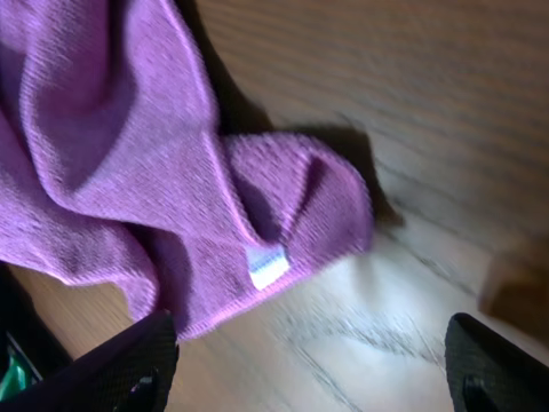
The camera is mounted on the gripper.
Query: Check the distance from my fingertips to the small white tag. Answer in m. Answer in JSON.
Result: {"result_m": 0.044}
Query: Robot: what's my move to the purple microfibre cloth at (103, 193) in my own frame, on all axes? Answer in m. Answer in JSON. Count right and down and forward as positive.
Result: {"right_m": -0.083, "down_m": -0.013, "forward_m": 0.066}
